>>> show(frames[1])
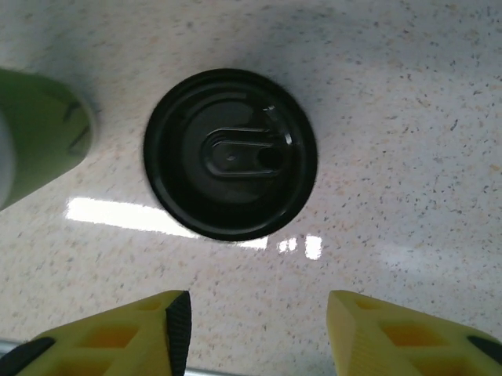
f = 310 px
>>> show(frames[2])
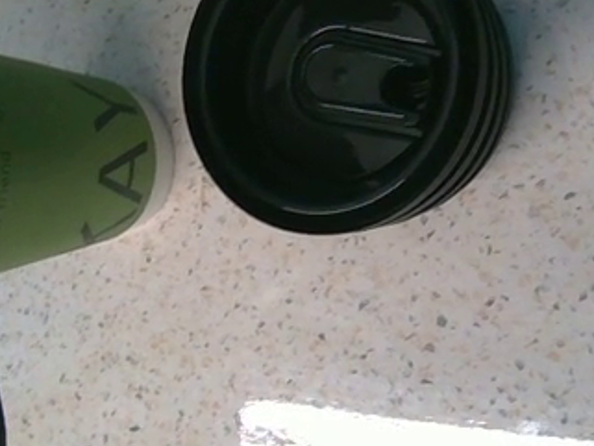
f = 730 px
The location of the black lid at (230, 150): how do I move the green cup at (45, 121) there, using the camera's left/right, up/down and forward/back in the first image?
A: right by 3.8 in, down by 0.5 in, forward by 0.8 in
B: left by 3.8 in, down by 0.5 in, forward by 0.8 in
A

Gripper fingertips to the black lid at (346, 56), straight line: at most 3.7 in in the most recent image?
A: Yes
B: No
B

